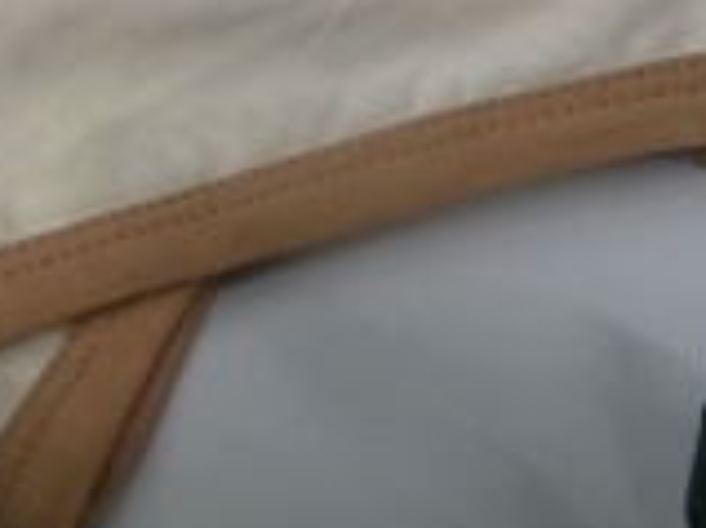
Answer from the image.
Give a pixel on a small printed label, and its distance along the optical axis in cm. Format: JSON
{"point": null, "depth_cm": null}
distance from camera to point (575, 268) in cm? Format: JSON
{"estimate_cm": 13.2}
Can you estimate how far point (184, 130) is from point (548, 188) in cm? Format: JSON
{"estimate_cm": 5.2}
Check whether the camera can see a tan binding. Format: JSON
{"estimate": true}
